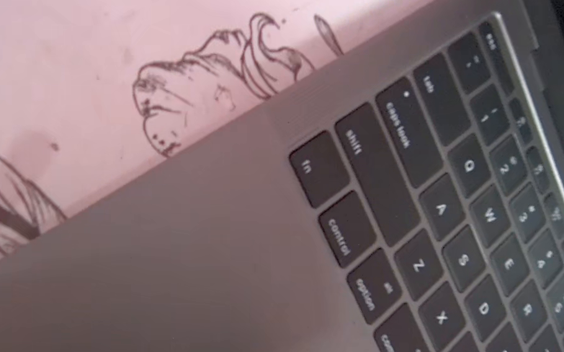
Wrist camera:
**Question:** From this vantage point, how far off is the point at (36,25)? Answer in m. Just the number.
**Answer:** 0.10

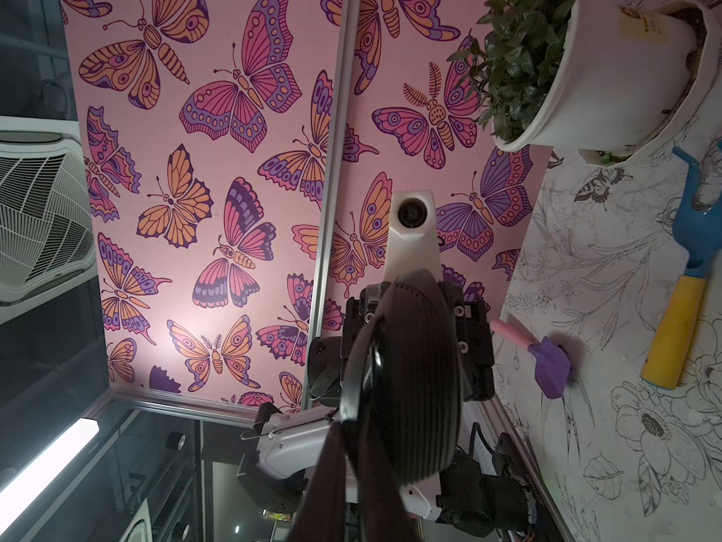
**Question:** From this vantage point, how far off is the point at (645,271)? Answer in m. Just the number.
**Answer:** 0.35

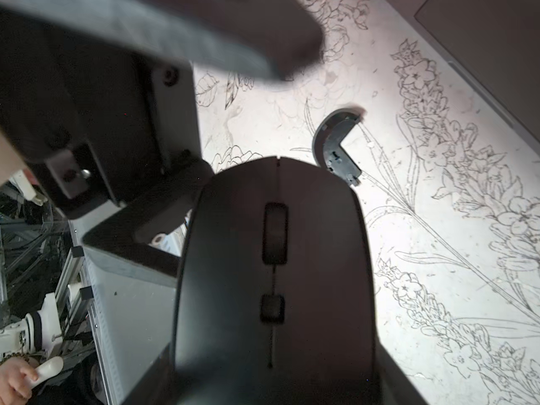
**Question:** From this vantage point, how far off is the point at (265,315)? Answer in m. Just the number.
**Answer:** 0.08

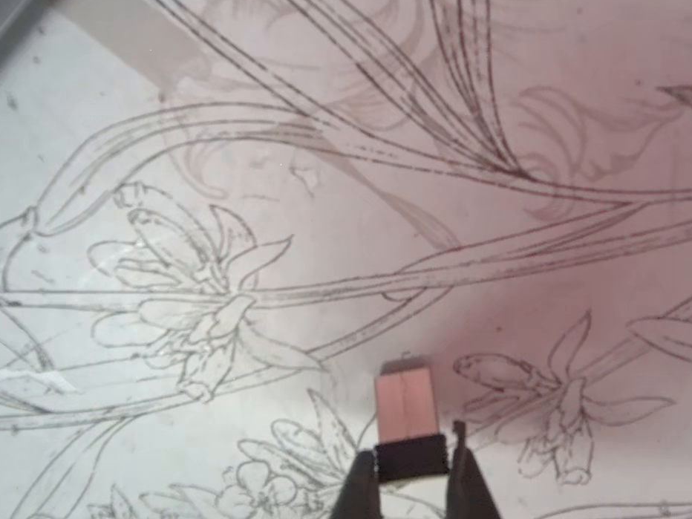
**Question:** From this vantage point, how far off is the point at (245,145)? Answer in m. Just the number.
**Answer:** 0.10

